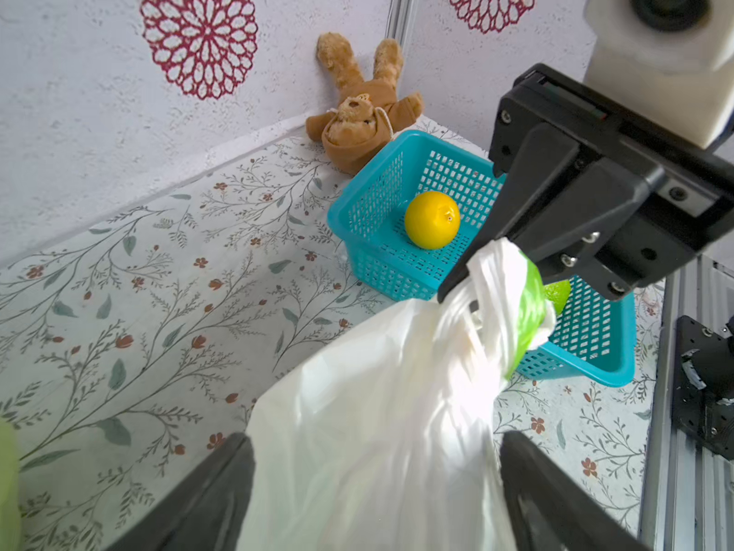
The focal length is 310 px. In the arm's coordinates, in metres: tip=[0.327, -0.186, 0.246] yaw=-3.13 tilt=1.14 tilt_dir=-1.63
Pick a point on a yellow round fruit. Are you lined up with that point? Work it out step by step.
Yellow round fruit: at (431, 219)
Where the gripper would land if lowered vertically: (343, 502)
Offset right in the image ~ 0.098 m
Offset up in the image ~ 0.309 m
Image right, in the arm's axes = (cos(yaw), sin(yaw)) = (cos(-3.13), sin(-3.13)) = (-1.000, -0.012)
Image up, in the arm's axes = (-sin(yaw), cos(yaw)) = (0.012, -1.000)
Move = offset right * image right + offset up * image up = 0.098 * (-1.000, -0.012) + 0.309 * (0.012, -1.000) = (-0.094, -0.310) m
Target = tip + move = (0.327, -0.186) + (-0.094, -0.310) = (0.233, -0.496) m
Distance to move = sqrt((-0.094)**2 + (-0.310)**2) = 0.324 m
Lined up (within 0.02 m)? 0.324 >= 0.02, so no
